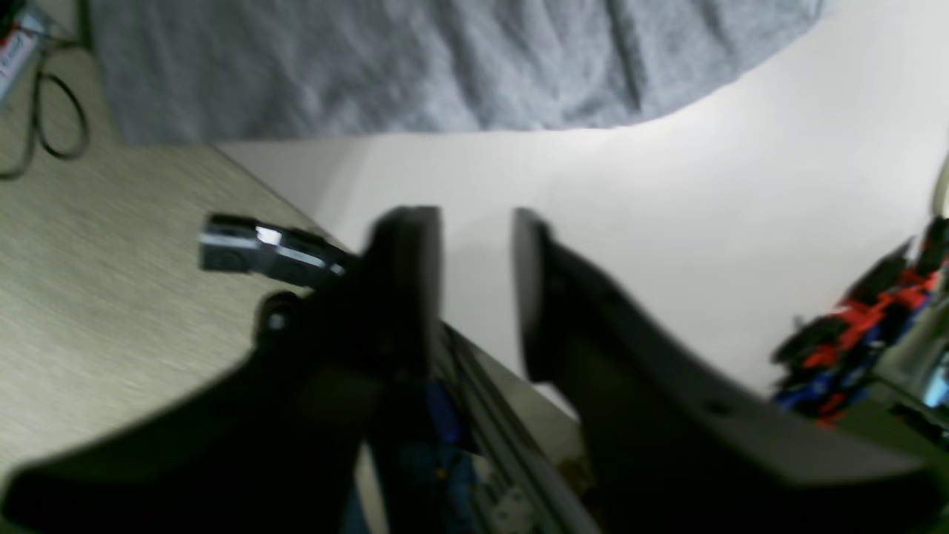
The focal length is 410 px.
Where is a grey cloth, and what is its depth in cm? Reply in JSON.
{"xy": [228, 69], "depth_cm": 15.2}
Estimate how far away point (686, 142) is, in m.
0.267
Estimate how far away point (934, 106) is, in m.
0.404
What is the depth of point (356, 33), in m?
0.163
